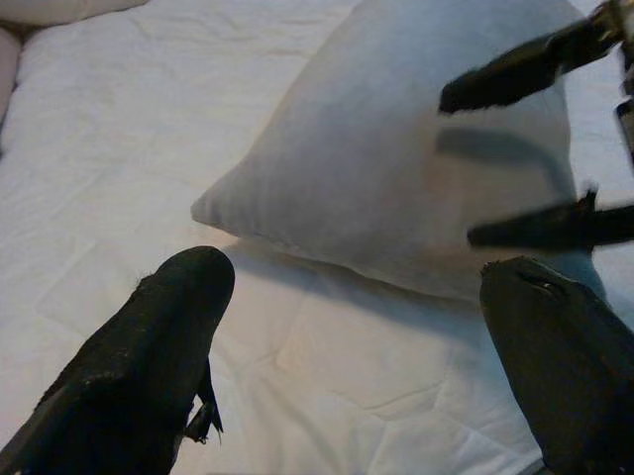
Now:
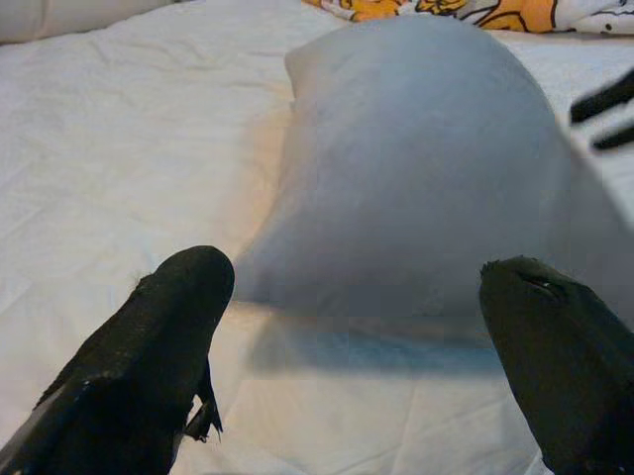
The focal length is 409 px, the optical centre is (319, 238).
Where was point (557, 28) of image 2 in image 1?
out of view
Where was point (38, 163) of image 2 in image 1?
[92, 134]
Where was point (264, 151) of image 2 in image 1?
hidden
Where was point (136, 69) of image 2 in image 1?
[175, 43]
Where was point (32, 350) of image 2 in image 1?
[101, 297]
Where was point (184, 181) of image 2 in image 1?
[228, 146]
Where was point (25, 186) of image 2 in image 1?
[82, 155]
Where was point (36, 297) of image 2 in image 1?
[101, 252]
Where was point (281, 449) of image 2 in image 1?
[329, 382]
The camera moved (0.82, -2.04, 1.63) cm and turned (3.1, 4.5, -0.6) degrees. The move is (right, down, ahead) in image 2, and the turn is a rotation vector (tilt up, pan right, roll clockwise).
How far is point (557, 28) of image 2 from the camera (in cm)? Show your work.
Match in image 1: out of view, so can't triangulate
Depth ≈ 63.9 cm
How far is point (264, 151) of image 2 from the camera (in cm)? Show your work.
Match in image 1: hidden, so can't triangulate
Depth ≈ 49.6 cm
